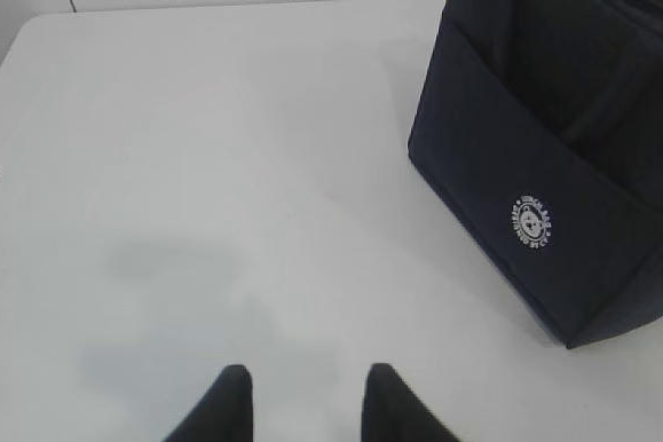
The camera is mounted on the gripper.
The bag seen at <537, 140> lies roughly 25 centimetres from the fingertips.
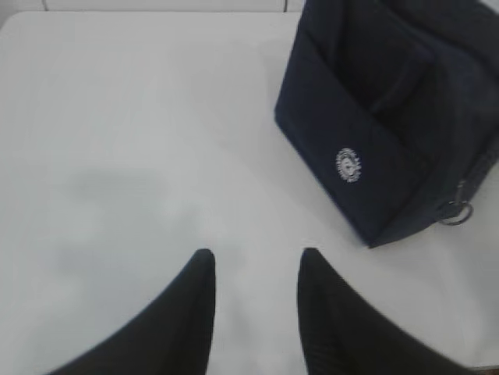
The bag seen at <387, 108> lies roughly 21 centimetres from the fingertips.
